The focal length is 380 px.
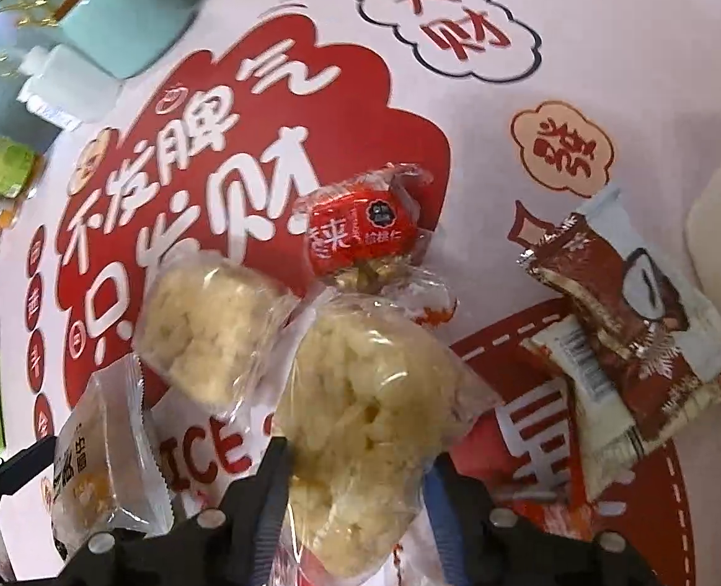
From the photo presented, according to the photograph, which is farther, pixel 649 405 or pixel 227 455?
pixel 227 455

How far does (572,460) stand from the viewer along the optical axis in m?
0.110

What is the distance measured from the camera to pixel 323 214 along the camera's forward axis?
147mm

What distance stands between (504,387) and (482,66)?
0.551 ft

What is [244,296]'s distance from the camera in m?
0.152

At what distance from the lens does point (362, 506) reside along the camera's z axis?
0.328 ft

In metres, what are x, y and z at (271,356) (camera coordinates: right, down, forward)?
(-0.042, 0.030, 0.173)

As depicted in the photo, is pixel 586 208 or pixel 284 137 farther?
pixel 284 137

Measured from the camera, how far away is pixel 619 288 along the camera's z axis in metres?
0.104

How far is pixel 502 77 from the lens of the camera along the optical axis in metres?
0.170

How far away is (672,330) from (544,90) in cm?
13.5

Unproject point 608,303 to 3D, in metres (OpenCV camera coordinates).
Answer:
(0.081, 0.001, 0.106)

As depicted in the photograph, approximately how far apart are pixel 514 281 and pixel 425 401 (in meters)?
0.072

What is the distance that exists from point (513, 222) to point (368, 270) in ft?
0.218

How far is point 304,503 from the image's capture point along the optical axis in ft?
0.354

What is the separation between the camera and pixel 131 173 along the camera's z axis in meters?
0.259
